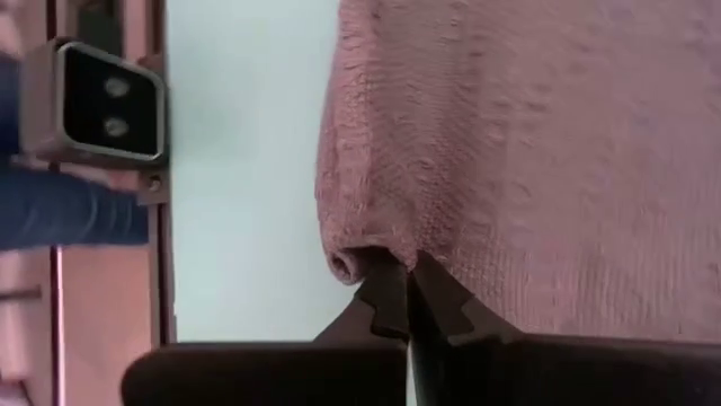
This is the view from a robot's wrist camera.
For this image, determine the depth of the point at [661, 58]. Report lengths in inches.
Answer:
5.1in
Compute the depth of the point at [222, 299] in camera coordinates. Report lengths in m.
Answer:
0.189m
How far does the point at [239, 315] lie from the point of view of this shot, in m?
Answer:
0.184m
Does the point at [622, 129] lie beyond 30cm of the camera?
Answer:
no
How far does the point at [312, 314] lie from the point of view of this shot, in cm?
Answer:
17.1cm
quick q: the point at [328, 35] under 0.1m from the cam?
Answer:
no
